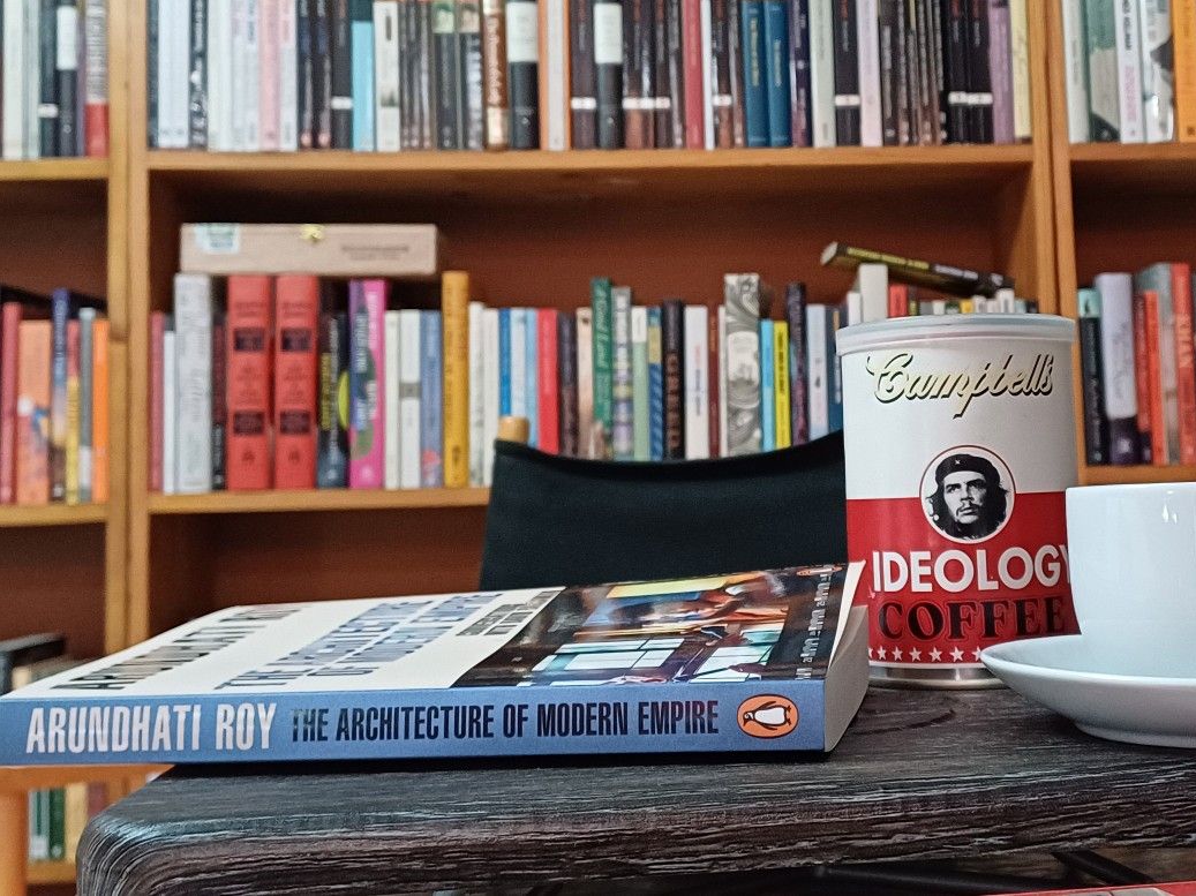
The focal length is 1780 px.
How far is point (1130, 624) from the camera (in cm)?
48.8
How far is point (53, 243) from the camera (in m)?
1.765
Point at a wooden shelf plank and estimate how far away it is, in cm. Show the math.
Position in the image: (603, 172)
Opposite edges: (153, 172), (1032, 158)
Apparent size = √((1032 − 153)² + (172 − 158)²) = 879 px
True size ≈ 79.6 cm
Distance = focal length × true size / apparent size = 1780 × 79.6 / 879 = 161.2 cm
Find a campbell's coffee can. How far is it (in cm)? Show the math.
Position in the image: (956, 488)
Opposite edges: (952, 686), (961, 317)
Apparent size = √((961 − 952)² + (686 − 317)²) = 369 px
True size ≈ 11.9 cm
Distance = focal length × true size / apparent size = 1780 × 11.9 / 369 = 57.4 cm
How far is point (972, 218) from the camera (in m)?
1.851
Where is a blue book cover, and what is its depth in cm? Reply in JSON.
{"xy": [467, 675], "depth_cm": 44.9}
